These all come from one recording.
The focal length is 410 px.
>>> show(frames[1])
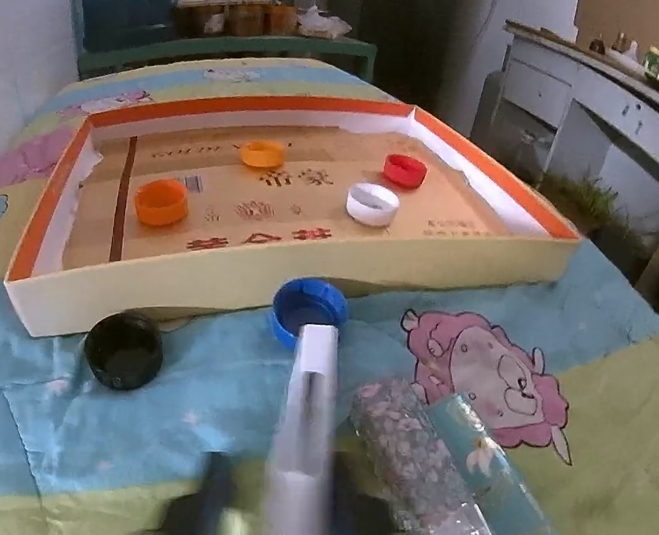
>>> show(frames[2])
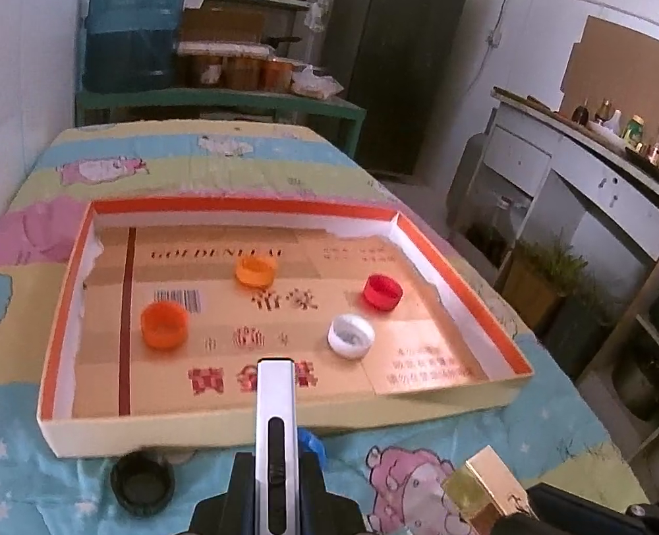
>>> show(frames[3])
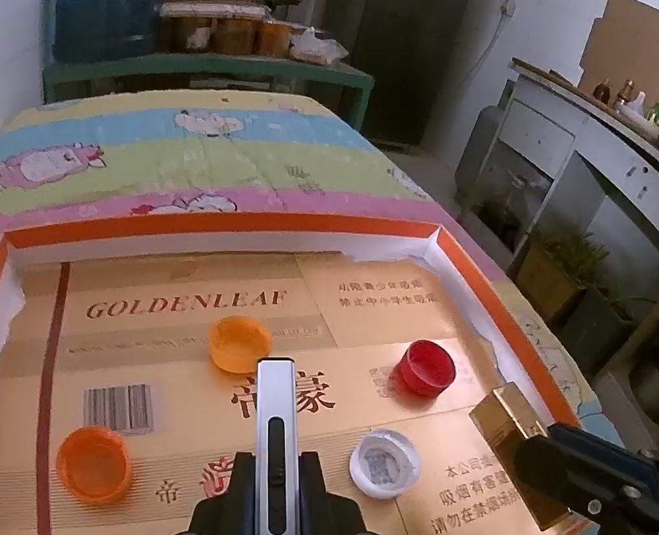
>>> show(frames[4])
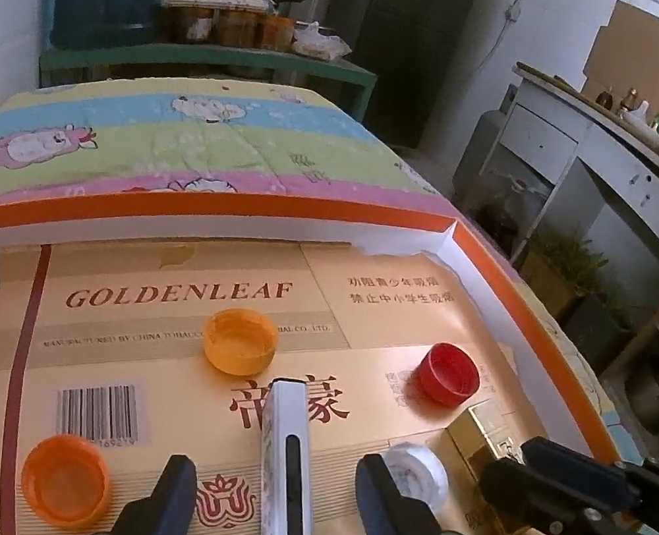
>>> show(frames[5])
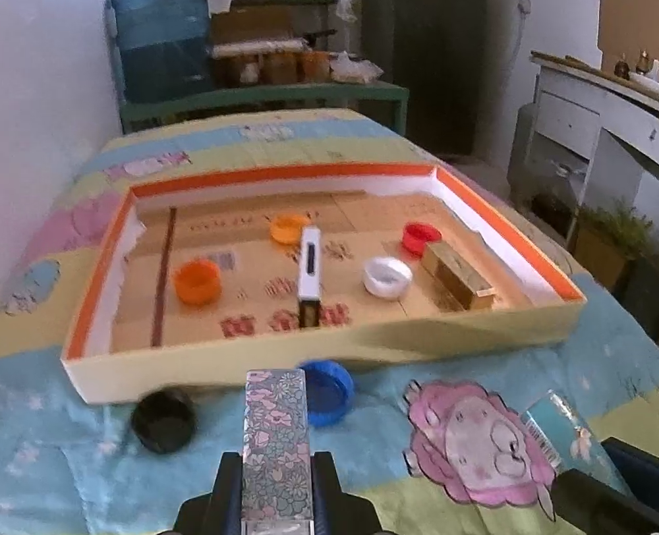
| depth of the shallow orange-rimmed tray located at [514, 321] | 21.2 centimeters |
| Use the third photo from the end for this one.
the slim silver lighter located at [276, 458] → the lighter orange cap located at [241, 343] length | 9.4 centimeters |
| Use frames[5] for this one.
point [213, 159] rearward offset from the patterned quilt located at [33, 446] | 35.5 centimeters |
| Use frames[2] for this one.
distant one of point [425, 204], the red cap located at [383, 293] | Point [425, 204] |
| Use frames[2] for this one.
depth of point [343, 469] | 19.2 centimeters |
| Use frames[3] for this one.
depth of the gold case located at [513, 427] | 13.7 centimeters |
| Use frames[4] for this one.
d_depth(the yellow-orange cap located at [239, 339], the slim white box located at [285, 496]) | 6.2 centimeters |
